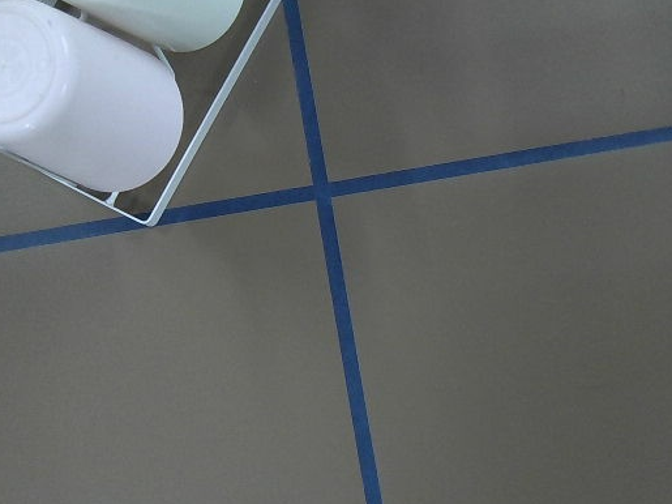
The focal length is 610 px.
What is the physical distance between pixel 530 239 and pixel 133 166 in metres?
0.246

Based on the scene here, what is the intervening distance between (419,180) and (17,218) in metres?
0.262

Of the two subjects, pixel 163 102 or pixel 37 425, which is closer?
pixel 163 102

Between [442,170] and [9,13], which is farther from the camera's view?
[442,170]

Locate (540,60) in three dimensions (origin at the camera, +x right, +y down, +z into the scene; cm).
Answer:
(13.5, -12.6, 40.3)

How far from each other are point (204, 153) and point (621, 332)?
29.3 centimetres

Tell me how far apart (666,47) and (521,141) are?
4.59 inches

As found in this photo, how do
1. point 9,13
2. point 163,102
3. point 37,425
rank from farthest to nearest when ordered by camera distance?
point 37,425
point 163,102
point 9,13

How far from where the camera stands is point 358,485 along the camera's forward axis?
0.378 metres

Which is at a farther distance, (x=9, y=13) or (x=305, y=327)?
(x=305, y=327)

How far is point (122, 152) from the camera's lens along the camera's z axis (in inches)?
10.85

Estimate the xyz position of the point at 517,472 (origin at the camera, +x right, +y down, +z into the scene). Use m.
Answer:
(0.115, 0.139, 0.378)

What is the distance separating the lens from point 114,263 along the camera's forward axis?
392 millimetres

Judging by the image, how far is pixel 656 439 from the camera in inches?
14.93

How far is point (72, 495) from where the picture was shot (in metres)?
0.379

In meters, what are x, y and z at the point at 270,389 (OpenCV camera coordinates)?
(-0.042, 0.088, 0.384)

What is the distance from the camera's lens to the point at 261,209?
1.297 feet

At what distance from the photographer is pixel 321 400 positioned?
0.383m

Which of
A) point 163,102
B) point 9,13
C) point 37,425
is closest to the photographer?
point 9,13

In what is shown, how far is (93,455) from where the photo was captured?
1.250ft

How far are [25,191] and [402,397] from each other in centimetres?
27.8

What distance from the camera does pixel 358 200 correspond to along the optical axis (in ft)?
1.297

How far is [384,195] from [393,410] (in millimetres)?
138
